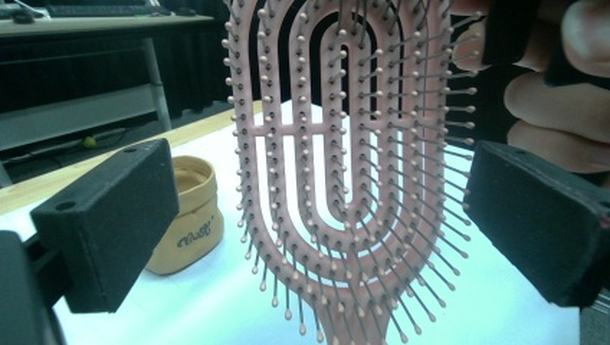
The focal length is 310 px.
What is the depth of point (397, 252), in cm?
12.5
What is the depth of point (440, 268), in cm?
29.5
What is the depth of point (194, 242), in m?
0.272
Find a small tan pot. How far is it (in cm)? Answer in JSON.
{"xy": [193, 235], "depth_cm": 26.8}
